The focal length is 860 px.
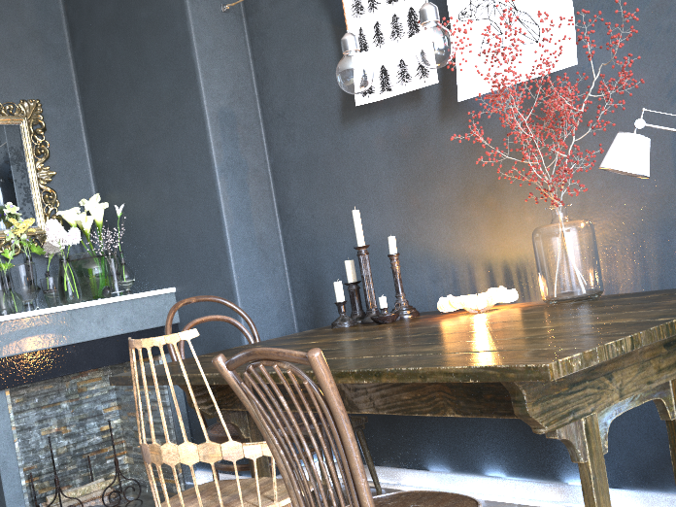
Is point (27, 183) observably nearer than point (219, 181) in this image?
No

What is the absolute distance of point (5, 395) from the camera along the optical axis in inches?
139

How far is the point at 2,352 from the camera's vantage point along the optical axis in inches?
137

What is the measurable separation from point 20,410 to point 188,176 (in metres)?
1.41

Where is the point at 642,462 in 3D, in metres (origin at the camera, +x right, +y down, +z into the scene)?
(0.96, 0.66, 2.74)

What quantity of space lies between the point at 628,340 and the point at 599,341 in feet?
0.18

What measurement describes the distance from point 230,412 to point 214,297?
699 millimetres

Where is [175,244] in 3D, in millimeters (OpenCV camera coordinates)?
(-764, -43, 4022)

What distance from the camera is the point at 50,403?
4164 millimetres

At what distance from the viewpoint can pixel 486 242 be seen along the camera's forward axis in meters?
3.09

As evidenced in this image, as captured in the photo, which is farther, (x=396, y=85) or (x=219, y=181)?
(x=219, y=181)

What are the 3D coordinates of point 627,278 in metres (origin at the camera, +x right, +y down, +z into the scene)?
(0.90, 0.08, 2.71)

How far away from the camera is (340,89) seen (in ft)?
11.6

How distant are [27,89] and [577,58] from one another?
9.24 ft

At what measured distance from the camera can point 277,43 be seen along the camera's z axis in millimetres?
3784

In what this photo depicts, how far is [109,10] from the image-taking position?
420 cm

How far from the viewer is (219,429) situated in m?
2.99

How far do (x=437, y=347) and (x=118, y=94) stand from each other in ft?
9.16

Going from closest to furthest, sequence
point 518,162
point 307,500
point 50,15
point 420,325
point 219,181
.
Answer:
point 307,500 < point 420,325 < point 518,162 < point 219,181 < point 50,15

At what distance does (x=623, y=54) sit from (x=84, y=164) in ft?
9.42

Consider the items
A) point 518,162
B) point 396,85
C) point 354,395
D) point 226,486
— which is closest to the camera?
point 354,395

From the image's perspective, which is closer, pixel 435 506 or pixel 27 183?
pixel 435 506

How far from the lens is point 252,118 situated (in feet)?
12.8
